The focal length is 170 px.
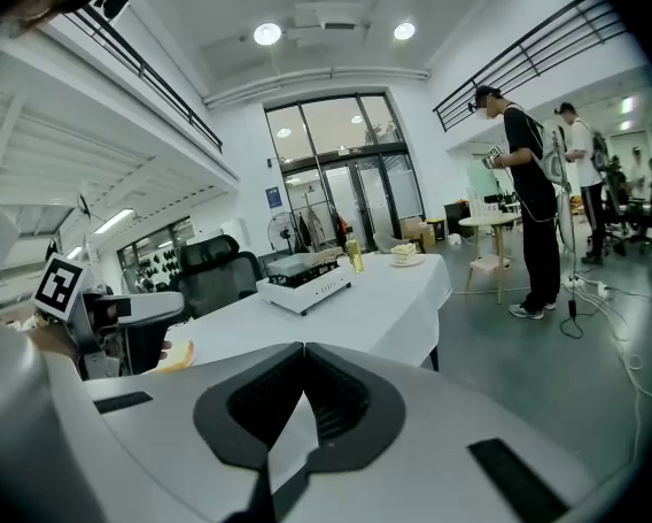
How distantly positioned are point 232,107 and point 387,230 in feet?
16.818

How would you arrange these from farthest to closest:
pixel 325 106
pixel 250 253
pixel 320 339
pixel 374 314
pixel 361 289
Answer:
pixel 325 106
pixel 250 253
pixel 361 289
pixel 374 314
pixel 320 339

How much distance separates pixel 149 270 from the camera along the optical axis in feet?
11.780

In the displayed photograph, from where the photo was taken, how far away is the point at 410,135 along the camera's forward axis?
12.661ft

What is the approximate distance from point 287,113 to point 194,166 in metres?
3.250

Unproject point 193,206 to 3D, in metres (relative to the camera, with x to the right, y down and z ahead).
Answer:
(-3.172, -1.340, 3.374)

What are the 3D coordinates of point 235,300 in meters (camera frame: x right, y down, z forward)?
(-0.491, 0.218, 0.864)

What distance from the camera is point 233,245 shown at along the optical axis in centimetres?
95.5

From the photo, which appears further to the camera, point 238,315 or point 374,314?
point 238,315

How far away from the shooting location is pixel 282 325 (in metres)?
0.465

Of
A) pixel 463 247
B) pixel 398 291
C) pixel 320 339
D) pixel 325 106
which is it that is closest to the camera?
pixel 320 339

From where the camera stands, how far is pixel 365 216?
14.094 ft

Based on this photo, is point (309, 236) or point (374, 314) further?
point (309, 236)

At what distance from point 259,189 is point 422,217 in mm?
4314

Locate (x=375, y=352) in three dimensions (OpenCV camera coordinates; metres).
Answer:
(0.101, 0.178, 0.318)

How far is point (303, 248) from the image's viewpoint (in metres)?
3.777

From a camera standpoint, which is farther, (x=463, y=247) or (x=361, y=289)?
(x=463, y=247)

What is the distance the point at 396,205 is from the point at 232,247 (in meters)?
4.404

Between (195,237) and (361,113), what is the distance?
5.376m

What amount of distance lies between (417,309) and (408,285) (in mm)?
105

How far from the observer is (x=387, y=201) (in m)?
4.315

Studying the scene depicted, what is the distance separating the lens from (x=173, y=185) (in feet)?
8.139

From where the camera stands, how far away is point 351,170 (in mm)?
4098
